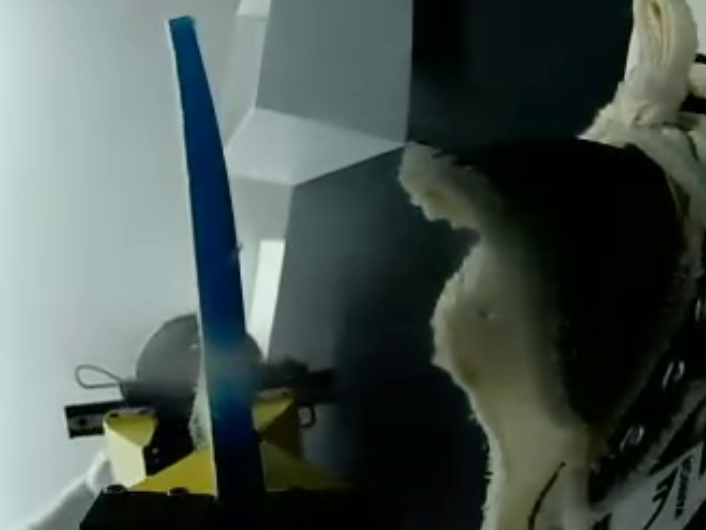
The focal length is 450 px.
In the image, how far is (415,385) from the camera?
337 mm

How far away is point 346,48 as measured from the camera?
1.240 ft

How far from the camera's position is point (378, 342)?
0.41 m

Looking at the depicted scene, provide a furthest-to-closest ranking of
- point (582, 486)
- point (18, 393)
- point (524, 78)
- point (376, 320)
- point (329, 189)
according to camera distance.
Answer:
point (18, 393) > point (329, 189) > point (376, 320) > point (524, 78) > point (582, 486)

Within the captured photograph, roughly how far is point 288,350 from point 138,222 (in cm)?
97.6

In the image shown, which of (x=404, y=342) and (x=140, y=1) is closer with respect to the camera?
(x=404, y=342)

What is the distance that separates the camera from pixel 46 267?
4.130 ft

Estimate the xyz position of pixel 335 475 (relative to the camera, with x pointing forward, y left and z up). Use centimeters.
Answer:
(43.1, 1.0, -21.4)

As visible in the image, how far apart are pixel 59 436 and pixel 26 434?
0.424 feet

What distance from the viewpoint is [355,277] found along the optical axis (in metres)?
0.47

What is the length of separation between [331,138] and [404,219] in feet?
0.34

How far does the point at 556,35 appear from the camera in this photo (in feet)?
0.77

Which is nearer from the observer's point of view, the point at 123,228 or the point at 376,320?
the point at 376,320

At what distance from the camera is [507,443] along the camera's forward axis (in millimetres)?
159

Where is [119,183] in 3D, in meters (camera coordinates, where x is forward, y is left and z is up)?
(1.338, 0.757, 0.280)

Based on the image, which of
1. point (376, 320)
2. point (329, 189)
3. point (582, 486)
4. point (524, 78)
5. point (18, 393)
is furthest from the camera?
point (18, 393)

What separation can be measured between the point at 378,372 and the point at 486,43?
11.13 inches

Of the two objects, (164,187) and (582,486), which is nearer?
(582,486)

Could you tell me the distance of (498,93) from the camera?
0.29 m

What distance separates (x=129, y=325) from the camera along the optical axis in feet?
4.49

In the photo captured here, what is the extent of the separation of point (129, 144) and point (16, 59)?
0.58 meters

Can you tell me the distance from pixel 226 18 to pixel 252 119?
1347 mm

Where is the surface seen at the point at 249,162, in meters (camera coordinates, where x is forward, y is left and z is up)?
(0.580, 0.133, 0.137)
